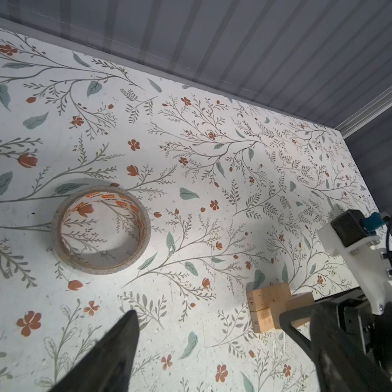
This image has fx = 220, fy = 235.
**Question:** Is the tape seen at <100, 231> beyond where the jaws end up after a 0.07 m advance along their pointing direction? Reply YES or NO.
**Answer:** YES.

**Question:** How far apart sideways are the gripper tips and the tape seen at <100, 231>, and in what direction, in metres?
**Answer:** Left by 0.135 m.

